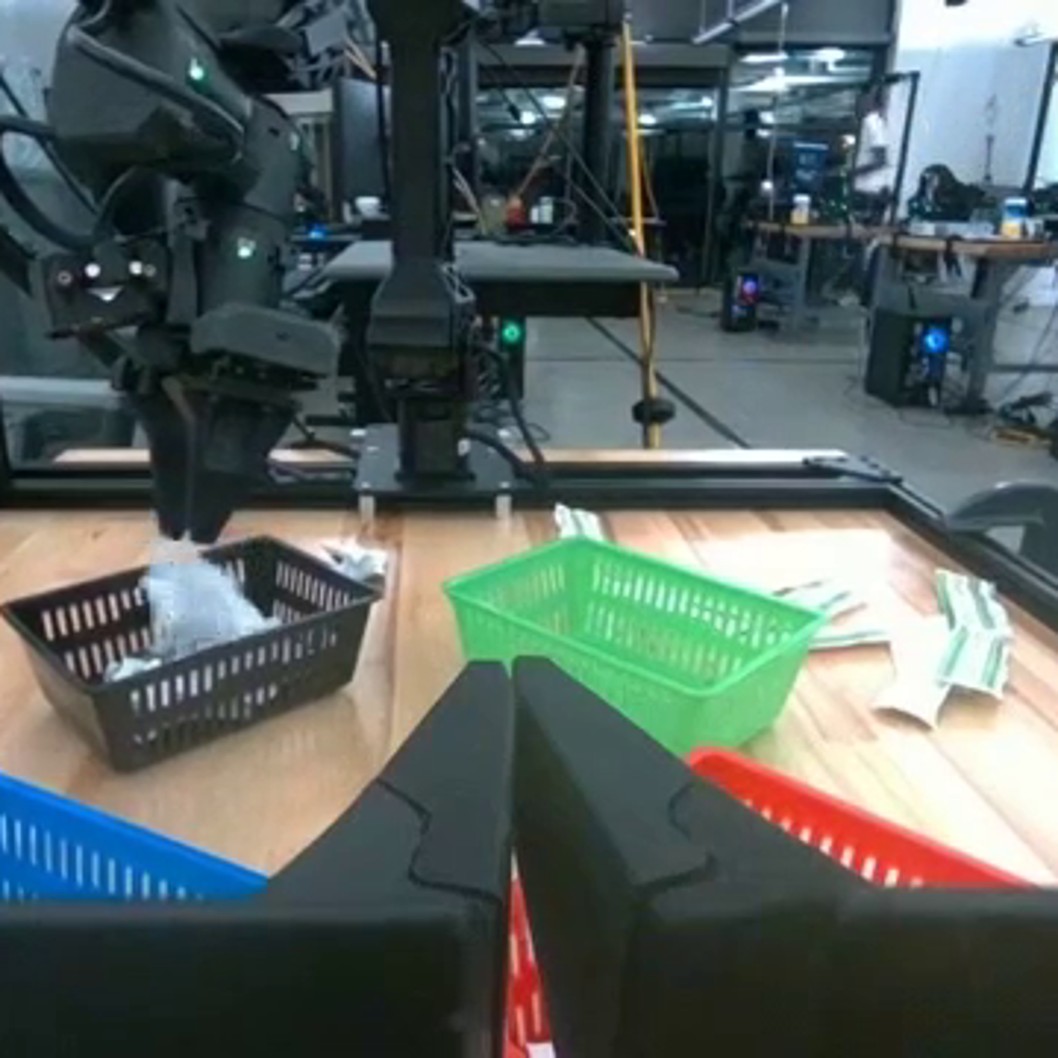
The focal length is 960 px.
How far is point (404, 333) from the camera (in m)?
0.708
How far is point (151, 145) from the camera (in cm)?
38.3
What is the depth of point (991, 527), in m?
0.689
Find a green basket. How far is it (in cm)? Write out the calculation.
Position in the image: (683, 645)
Opposite edges: (448, 585), (786, 695)
Size in the image = sqrt((786 - 448)^2 + (695 - 585)^2) = 355 px
True size ≈ 17.1 cm
Distance from the camera = focal length * true size / size in the image = 960 * 17.1 / 355 = 46.2 cm
